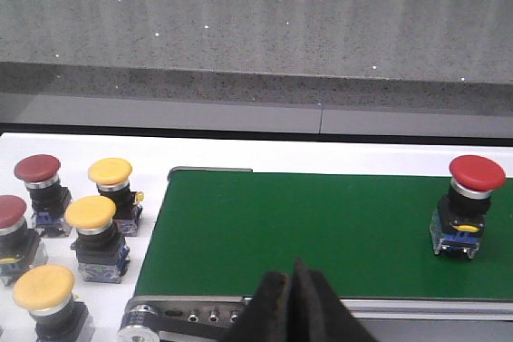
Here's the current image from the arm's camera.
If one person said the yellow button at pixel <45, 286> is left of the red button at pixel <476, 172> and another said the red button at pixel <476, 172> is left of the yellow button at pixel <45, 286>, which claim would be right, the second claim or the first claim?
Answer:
the first claim
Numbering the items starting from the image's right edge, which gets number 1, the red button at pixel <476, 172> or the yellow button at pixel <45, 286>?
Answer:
the red button
